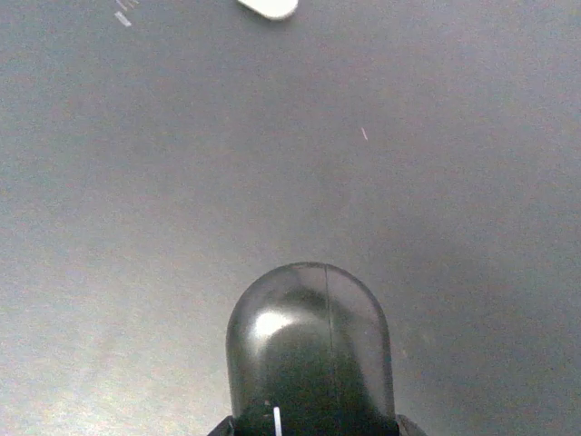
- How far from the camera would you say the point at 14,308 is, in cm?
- About 26cm
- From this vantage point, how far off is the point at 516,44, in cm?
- About 34cm
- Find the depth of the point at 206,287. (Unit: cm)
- About 26cm
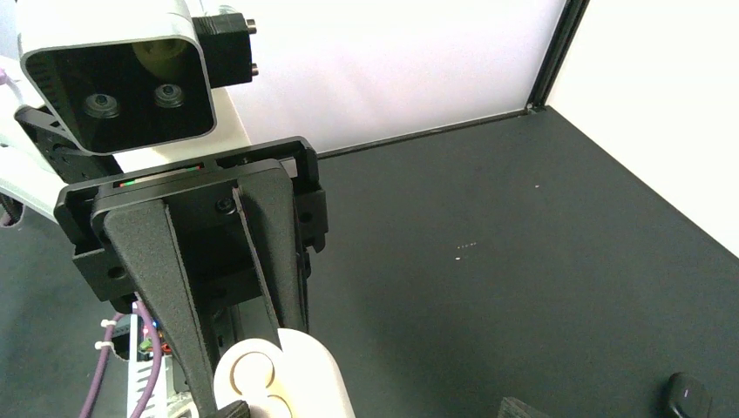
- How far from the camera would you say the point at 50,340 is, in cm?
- About 45cm
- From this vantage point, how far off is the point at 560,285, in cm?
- About 52cm
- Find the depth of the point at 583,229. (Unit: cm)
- About 59cm
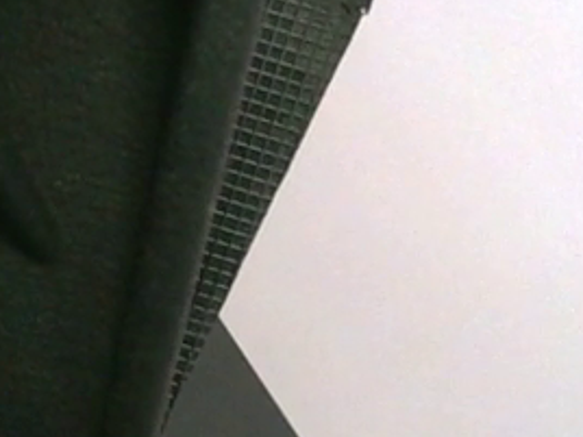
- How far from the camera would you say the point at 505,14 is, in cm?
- About 68cm
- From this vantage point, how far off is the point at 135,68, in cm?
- About 6cm
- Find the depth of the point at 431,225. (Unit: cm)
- About 70cm
